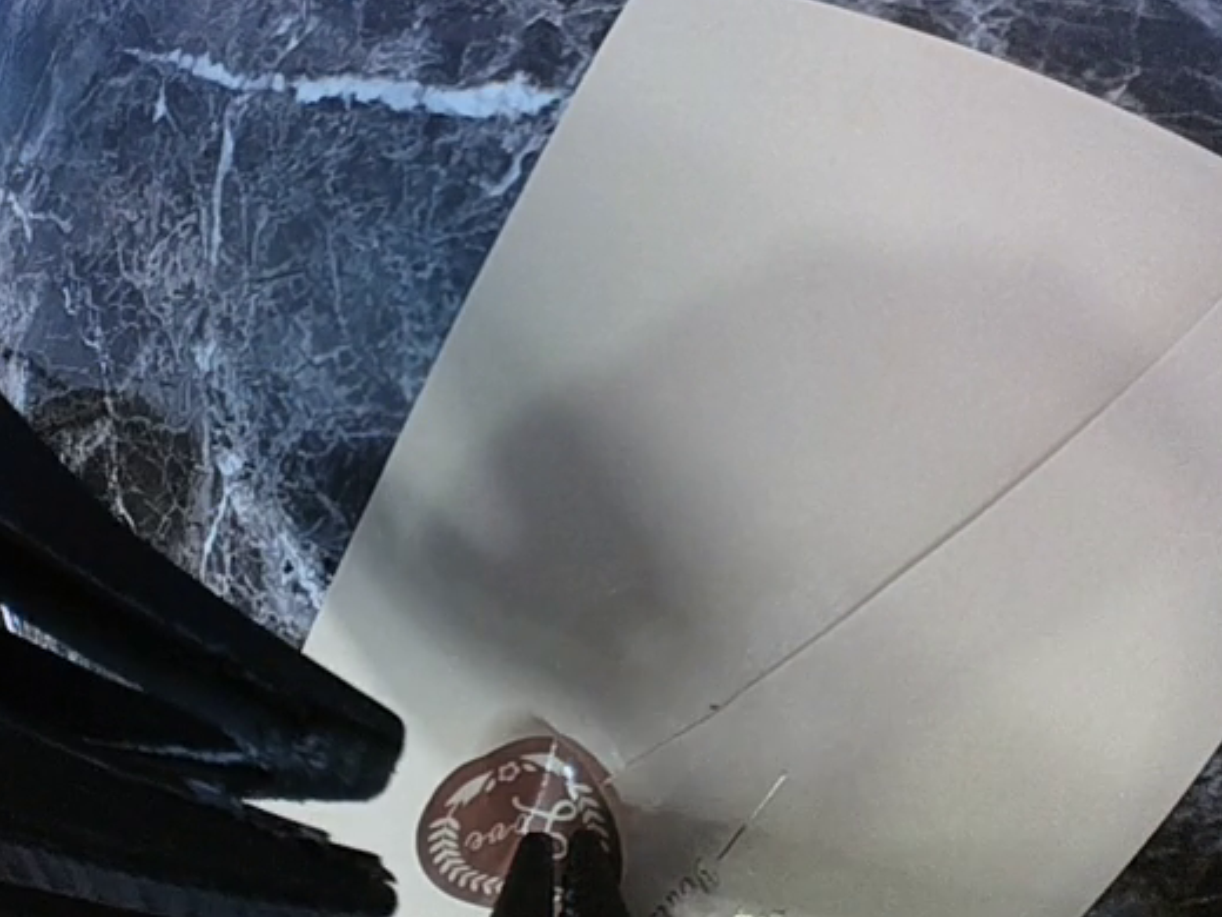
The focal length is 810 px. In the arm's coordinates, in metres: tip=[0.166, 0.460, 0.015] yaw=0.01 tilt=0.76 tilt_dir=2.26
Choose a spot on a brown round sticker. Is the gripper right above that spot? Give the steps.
Brown round sticker: at (539, 781)
Where the gripper would land: (560, 862)
Offset right in the image ≈ -0.004 m
Offset up in the image ≈ 0.010 m
Image right, in the arm's axes = (cos(yaw), sin(yaw)) = (cos(0.01), sin(0.01)) = (1.000, 0.010)
Image up, in the arm's axes = (-sin(yaw), cos(yaw)) = (-0.010, 1.000)
Move = offset right · image right + offset up · image up = -0.004 · (1.000, 0.010) + 0.010 · (-0.010, 1.000) = (-0.004, 0.010) m
New position = tip + move = (0.166, 0.460) + (-0.004, 0.010) = (0.162, 0.470) m
Distance to move = √((-0.004)² + 0.010²) = 0.011 m
Lined up (within 0.02 m)? 0.011 < 0.02, so yes
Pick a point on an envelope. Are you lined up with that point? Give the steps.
Envelope: at (847, 511)
Where the gripper would land: (560, 862)
Offset right in the image ≈ 0.034 m
Offset up in the image ≈ 0.044 m
Image right, in the arm's axes = (cos(yaw), sin(yaw)) = (cos(0.01), sin(0.01)) = (1.000, 0.010)
Image up, in the arm's axes = (-sin(yaw), cos(yaw)) = (-0.010, 1.000)
Move = offset right · image right + offset up · image up = 0.034 · (1.000, 0.010) + 0.044 · (-0.010, 1.000) = (0.034, 0.044) m
New position = tip + move = (0.166, 0.460) + (0.034, 0.044) = (0.200, 0.504) m
Distance to move = √(0.034² + 0.044²) = 0.056 m
Lined up (within 0.02 m)? 0.056 ≥ 0.02, so no
